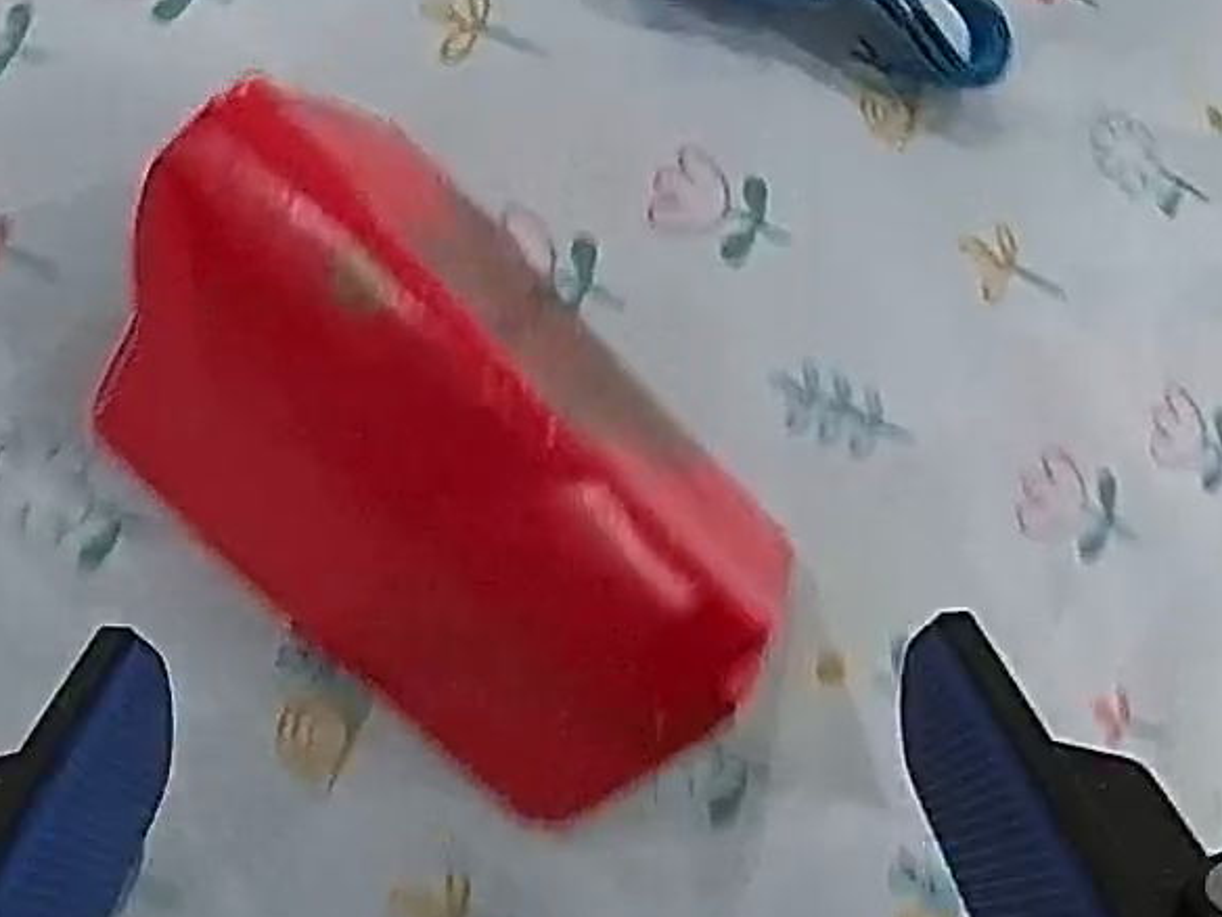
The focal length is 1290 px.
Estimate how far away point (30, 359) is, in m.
0.177
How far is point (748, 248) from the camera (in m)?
0.202
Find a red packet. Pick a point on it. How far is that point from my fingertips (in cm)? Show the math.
Where the fingertips would meet: pixel (525, 632), depth ~ 13.1 cm
Red packet: pixel (354, 392), depth ~ 14.8 cm
Ahead = object depth - fingertip depth = 14.8 - 13.1 = 1.7 cm
Right of the fingertips ~ -2.0 cm
Down from the fingertips ~ -2.4 cm
Total distance = sqrt(ahead**2 + right**2 + down**2) = sqrt(1.7**2 + (-2.0)**2 + (-2.4)**2) = 3.6 cm
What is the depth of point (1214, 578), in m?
0.200
